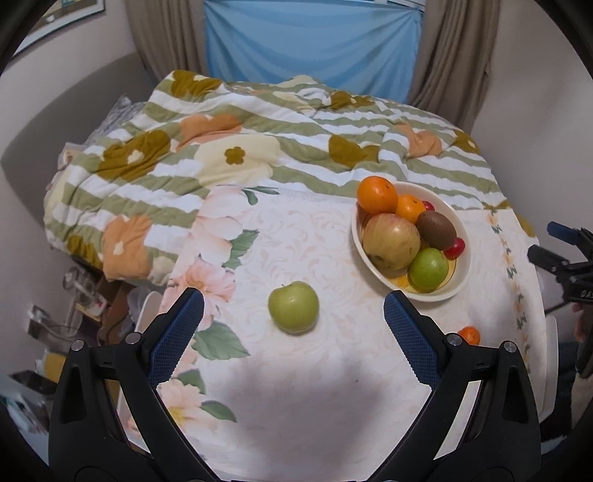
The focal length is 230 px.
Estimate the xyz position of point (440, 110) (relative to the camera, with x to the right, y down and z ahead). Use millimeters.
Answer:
(936, -747, 1116)

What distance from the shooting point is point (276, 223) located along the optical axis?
13.17 inches

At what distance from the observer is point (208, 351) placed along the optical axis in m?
0.225

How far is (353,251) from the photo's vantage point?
30.8cm

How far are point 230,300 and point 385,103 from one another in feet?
3.933

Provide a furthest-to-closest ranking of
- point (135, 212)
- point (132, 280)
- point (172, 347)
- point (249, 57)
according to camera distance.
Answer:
point (249, 57)
point (135, 212)
point (132, 280)
point (172, 347)

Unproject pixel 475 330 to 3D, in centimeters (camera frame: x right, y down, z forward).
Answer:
(23.5, 13.5, 20.4)

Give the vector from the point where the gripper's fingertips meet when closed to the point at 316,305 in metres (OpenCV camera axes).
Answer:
(0.022, 0.047, 0.097)

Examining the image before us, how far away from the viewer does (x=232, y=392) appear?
19.7 centimetres

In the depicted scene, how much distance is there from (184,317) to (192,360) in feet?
0.628

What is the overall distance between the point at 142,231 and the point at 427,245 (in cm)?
67.8

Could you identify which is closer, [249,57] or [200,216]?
[200,216]

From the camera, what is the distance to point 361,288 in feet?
0.906

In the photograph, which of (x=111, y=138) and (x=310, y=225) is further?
(x=111, y=138)

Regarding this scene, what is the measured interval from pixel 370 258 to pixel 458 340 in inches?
8.29

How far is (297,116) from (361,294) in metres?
0.747

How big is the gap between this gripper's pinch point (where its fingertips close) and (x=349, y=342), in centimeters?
15.8

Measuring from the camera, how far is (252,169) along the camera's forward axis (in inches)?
26.85

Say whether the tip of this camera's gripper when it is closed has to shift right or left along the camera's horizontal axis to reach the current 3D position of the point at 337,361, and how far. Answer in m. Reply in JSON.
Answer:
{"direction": "right", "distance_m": 0.048}

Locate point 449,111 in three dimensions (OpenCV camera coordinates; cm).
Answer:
(99.9, -74.3, 109.1)

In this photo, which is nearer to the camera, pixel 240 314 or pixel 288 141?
pixel 240 314

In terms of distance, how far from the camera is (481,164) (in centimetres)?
73.4

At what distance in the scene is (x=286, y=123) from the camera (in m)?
0.803

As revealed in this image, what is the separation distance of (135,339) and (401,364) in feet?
0.886

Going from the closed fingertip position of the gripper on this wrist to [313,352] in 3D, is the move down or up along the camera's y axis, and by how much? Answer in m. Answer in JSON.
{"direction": "down", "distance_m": 0.108}

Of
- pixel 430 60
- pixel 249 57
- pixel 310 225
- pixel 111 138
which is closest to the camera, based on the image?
pixel 310 225

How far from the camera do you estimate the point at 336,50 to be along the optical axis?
3.501ft
